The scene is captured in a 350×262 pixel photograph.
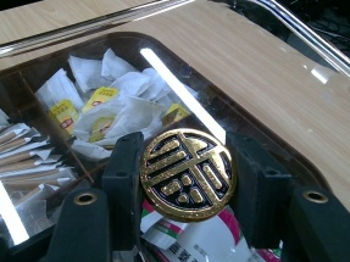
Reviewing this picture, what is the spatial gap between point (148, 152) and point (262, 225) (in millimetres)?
43

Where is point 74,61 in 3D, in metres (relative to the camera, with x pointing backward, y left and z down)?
(-0.250, 0.096, -0.067)

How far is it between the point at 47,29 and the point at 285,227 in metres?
0.401

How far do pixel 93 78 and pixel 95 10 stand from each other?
0.220 meters

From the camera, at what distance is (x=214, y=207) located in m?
0.082

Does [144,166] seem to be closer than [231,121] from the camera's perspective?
Yes

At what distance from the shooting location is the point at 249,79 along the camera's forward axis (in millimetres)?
340

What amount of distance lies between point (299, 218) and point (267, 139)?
5.91 inches

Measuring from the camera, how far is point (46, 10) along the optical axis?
402mm

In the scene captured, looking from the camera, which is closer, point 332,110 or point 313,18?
point 332,110

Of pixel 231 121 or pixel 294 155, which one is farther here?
pixel 231 121

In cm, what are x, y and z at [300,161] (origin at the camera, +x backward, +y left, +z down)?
(-19.3, -8.9, 2.2)

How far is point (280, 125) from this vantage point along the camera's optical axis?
0.295 m

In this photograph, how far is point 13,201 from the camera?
0.526 ft

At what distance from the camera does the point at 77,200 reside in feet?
0.217

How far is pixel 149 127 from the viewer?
20.8cm

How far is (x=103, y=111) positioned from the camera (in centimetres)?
21.0
